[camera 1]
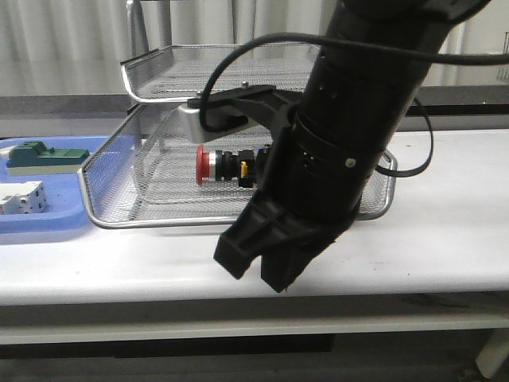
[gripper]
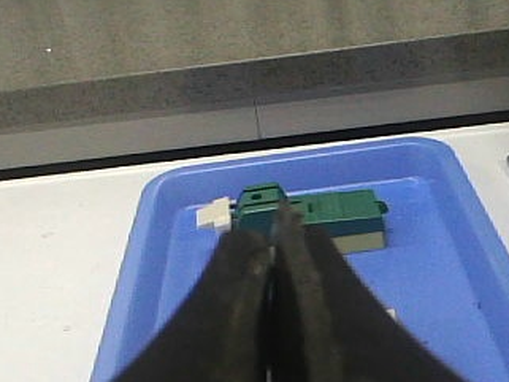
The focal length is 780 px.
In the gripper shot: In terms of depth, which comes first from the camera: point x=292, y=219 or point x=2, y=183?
point x=292, y=219
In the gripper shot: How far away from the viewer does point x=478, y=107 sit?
about 73.5cm
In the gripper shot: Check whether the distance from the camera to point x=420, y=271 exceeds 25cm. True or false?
true
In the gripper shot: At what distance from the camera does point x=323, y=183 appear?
about 67.5cm
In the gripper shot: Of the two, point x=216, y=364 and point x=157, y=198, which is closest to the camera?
point x=216, y=364
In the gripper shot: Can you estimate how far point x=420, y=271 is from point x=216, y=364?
about 48.8cm
